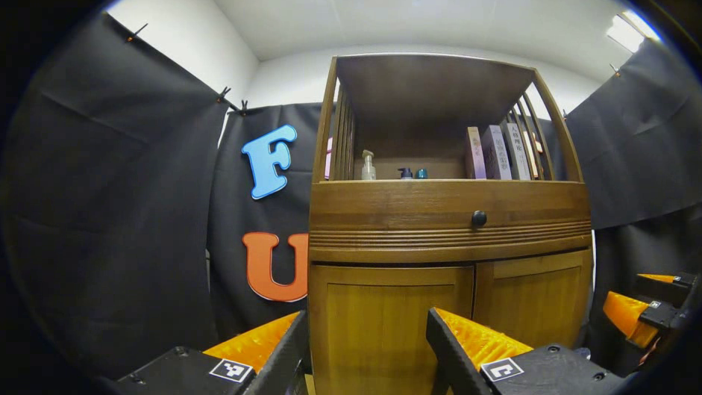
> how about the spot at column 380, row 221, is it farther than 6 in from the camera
yep
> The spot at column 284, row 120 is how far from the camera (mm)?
1042 mm
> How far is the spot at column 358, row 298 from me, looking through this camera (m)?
0.333 m
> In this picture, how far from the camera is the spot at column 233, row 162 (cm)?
94.7 cm
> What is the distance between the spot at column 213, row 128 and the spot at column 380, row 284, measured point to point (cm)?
98.5 cm
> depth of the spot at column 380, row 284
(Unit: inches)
13.1 in
